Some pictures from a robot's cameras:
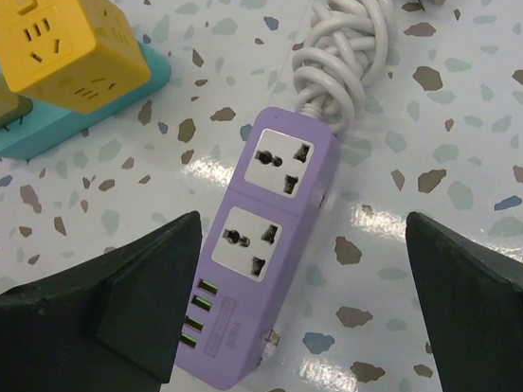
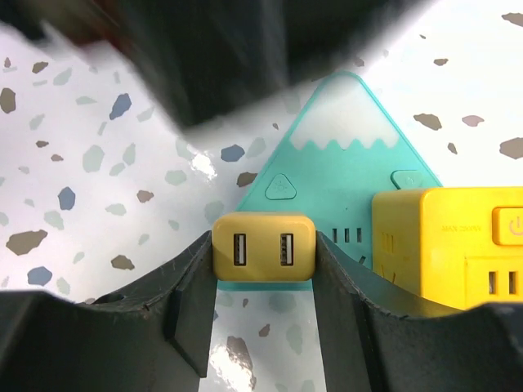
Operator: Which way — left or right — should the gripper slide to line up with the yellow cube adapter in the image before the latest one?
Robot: Left
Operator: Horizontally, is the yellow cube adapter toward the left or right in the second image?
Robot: Right
